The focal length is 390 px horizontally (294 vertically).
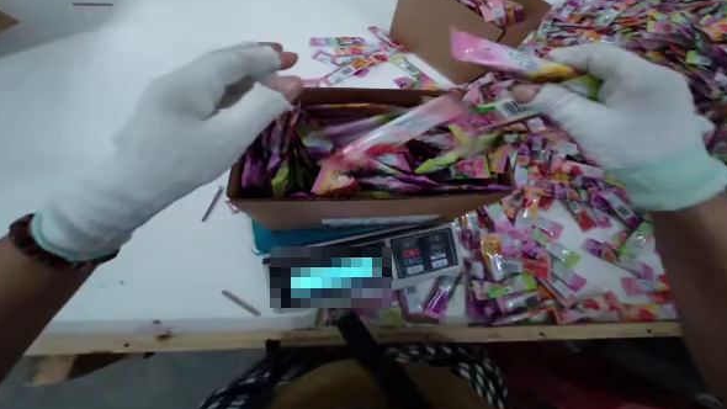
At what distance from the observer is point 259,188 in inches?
14.45

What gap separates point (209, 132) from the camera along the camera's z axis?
20.6 centimetres

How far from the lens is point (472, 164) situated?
1.198 feet

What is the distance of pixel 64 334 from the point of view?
63.8cm

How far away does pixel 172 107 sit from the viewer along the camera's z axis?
0.672ft

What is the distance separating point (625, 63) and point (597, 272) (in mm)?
627

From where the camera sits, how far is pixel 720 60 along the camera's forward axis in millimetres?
607

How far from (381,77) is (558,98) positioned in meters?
0.595

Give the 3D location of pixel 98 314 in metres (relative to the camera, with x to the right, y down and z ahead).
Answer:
(-0.355, 0.183, 0.643)

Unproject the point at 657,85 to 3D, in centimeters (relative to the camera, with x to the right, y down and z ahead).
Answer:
(15.5, -7.9, 18.1)

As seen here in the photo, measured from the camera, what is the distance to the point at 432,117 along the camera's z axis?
26.5cm

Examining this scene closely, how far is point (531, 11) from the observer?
0.580 m

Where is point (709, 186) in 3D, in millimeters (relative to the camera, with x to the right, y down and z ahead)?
(184, -10, 199)

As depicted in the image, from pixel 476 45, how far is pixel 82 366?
2.442 ft

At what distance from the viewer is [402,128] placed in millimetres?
271
